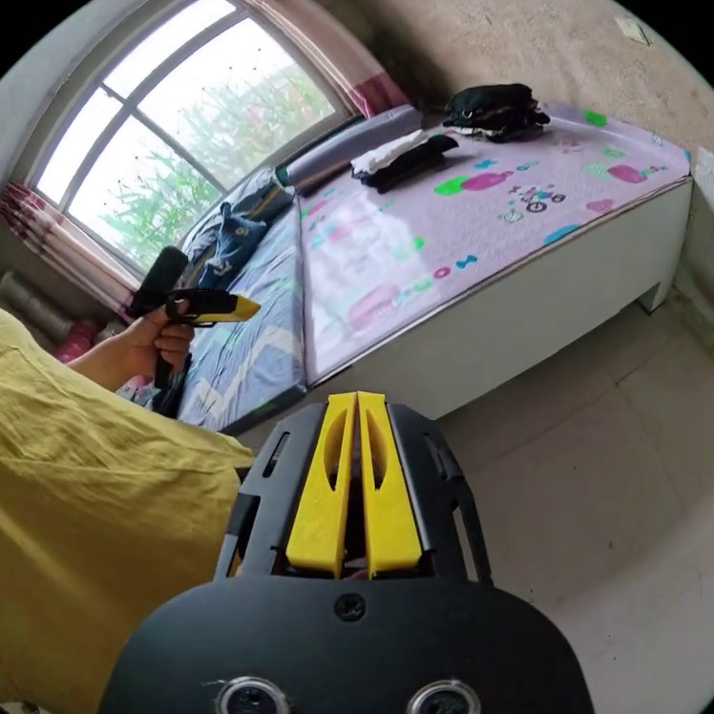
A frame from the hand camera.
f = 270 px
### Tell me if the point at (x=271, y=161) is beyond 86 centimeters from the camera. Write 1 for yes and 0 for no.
1

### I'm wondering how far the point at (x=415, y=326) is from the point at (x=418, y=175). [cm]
74.4 centimeters.

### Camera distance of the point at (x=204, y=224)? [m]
1.460 meters.

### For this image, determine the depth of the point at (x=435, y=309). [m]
0.431 meters.

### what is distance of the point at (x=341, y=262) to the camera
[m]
0.716 meters.

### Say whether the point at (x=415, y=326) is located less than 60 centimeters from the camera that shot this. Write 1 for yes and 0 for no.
1

